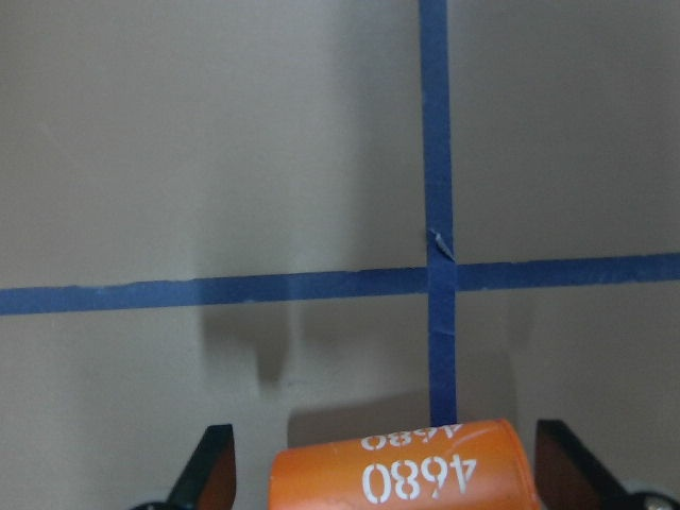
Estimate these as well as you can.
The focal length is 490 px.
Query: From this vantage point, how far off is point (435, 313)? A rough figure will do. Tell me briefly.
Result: Around 0.18 metres.
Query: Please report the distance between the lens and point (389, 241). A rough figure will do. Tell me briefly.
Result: Depth: 0.18 metres.
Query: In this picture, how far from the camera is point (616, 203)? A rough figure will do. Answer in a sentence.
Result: It's 0.18 metres away.
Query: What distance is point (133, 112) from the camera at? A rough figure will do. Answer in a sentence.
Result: That's 0.18 metres.
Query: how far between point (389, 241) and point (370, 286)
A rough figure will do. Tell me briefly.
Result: Estimated: 0.02 metres.
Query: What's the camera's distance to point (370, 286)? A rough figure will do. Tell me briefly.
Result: Maybe 0.18 metres.
